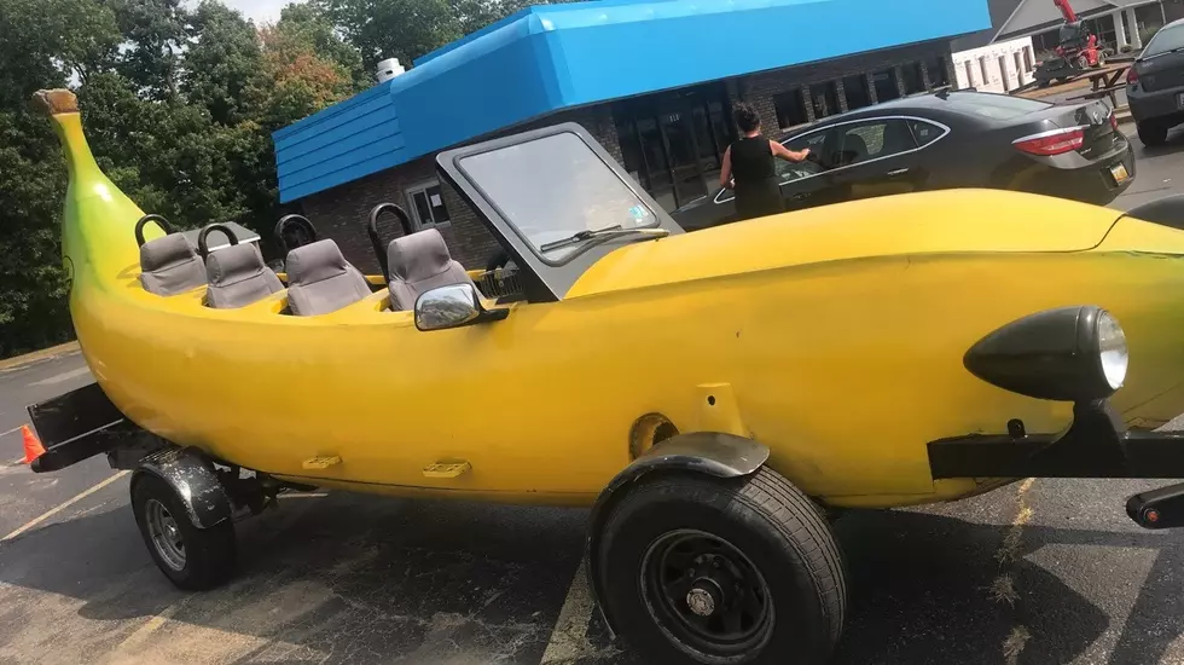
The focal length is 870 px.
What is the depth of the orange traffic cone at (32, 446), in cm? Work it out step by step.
Endpoints: (26, 424), (30, 463)
Real size ≈ 35.5 cm
Size in the image = √((30 − 26)² + (463 − 424)²) = 39 px
Distance from the camera = focal length × real size ÷ size in the image = 870 × 35.5 ÷ 39 = 791.9 cm
